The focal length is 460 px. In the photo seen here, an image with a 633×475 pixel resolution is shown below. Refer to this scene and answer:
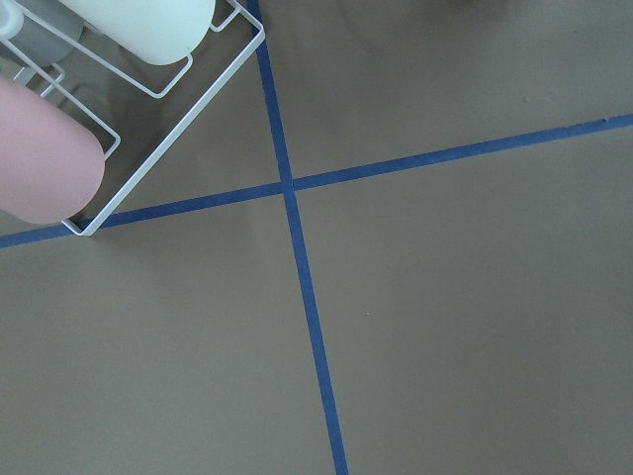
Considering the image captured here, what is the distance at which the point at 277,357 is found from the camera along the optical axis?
0.376 m

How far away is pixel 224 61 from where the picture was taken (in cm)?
38.6

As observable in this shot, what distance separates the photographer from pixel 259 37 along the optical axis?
1.247ft

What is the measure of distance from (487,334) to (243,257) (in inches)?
8.19

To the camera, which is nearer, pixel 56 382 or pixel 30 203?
pixel 30 203

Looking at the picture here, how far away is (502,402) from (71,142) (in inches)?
14.58

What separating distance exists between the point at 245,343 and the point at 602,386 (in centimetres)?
29.1

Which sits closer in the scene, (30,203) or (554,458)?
(30,203)

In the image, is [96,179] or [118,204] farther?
[118,204]

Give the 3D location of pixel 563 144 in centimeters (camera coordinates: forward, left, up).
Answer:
(37.7, -20.2, 7.8)

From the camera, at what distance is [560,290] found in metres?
0.373

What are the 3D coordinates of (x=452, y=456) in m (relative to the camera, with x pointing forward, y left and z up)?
(0.370, -0.109, -0.174)

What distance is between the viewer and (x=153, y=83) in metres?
0.386

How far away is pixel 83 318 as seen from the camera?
1.251 feet

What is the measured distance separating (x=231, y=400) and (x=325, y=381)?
0.257ft

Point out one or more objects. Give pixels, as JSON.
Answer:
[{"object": "wire cup rack", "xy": [112, 204]}]

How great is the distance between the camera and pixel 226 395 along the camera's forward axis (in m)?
0.376

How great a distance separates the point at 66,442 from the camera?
1.239ft
